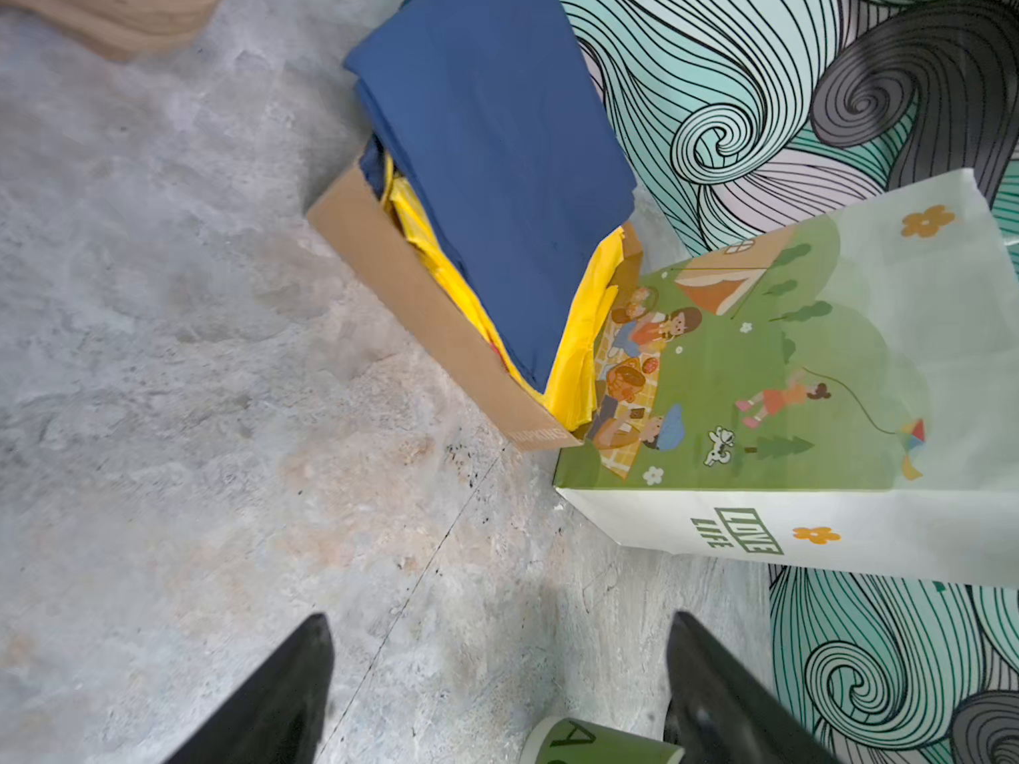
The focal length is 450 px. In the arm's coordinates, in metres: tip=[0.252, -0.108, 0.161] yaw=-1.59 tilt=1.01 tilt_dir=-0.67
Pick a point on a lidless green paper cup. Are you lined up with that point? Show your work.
Lidless green paper cup: at (566, 740)
Spot straight below the gripper: (251, 570)
Offset right in the image ≈ 0.189 m
Offset up in the image ≈ -0.107 m
Image right, in the arm's axes = (cos(yaw), sin(yaw)) = (cos(-1.59), sin(-1.59)) = (-0.019, -1.000)
Image up, in the arm's axes = (-sin(yaw), cos(yaw)) = (1.000, -0.019)
Move = offset right × image right + offset up × image up = 0.189 × (-0.019, -1.000) + (-0.107) × (1.000, -0.019) = (-0.111, -0.187) m
Goal = tip + move = (0.252, -0.108) + (-0.111, -0.187) = (0.141, -0.295) m
Distance to move = √((-0.111)² + (-0.187)²) = 0.217 m
Lined up (within 0.02 m)? 0.217 ≥ 0.02, so no
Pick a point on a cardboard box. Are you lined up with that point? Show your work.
Cardboard box: at (348, 217)
Spot straight below the gripper: (251, 570)
Offset right in the image ≈ 0.013 m
Offset up in the image ≈ 0.157 m
Image right, in the arm's axes = (cos(yaw), sin(yaw)) = (cos(-1.59), sin(-1.59)) = (-0.019, -1.000)
Image up, in the arm's axes = (-sin(yaw), cos(yaw)) = (1.000, -0.019)
Move = offset right × image right + offset up × image up = 0.013 × (-0.019, -1.000) + 0.157 × (1.000, -0.019) = (0.157, -0.016) m
Goal = tip + move = (0.252, -0.108) + (0.157, -0.016) = (0.409, -0.124) m
Distance to move = √(0.157² + (-0.016)²) = 0.158 m
Lined up (within 0.02 m)? 0.158 ≥ 0.02, so no
